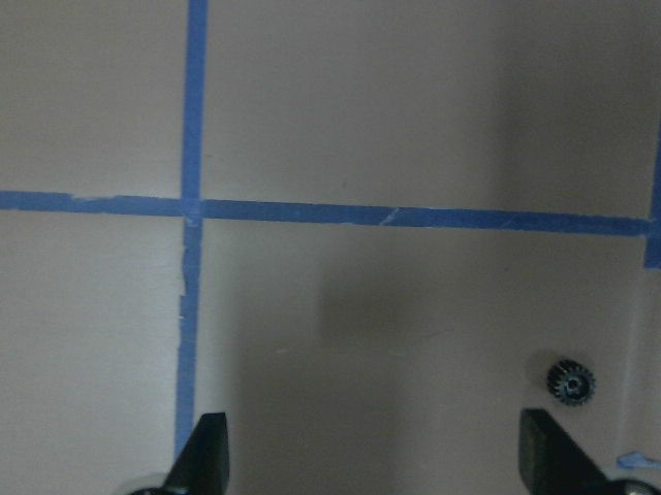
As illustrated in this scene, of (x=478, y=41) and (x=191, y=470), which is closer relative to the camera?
(x=191, y=470)

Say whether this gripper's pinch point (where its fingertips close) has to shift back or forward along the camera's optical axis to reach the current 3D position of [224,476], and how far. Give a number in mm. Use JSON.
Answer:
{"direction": "back", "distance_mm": 19}

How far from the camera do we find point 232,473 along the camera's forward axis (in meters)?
0.26

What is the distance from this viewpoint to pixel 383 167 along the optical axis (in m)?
0.25

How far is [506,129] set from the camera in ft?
0.80

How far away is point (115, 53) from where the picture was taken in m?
0.24

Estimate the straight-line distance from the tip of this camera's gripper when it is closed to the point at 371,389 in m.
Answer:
0.10

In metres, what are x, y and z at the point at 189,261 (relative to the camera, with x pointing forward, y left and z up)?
(0.252, 0.075, -0.006)

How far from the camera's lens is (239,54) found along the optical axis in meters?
0.24

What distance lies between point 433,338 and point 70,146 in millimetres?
214

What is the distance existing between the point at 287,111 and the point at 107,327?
0.487ft

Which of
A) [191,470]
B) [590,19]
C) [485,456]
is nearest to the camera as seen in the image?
[191,470]

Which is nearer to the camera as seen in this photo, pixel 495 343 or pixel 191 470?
pixel 191 470

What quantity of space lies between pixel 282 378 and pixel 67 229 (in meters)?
0.14

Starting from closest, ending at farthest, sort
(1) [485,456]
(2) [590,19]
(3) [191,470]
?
1. (3) [191,470]
2. (2) [590,19]
3. (1) [485,456]

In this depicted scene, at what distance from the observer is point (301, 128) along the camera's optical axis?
0.24 metres

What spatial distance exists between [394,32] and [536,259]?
137mm

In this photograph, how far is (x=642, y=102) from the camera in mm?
242

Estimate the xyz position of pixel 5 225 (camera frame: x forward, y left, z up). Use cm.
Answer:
(25.1, 17.2, 1.3)

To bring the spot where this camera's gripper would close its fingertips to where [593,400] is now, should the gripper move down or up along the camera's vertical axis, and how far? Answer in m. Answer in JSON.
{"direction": "down", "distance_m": 0.024}

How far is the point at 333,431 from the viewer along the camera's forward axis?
260 millimetres

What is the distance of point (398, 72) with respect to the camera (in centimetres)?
24.2

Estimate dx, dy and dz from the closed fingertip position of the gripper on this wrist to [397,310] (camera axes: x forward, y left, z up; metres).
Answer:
(0.093, -0.021, 0.025)

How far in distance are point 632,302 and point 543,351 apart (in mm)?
53

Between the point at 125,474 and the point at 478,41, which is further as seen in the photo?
the point at 125,474

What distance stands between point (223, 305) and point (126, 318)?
0.05 meters

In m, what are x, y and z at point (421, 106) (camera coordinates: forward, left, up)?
(0.243, -0.045, 0.073)
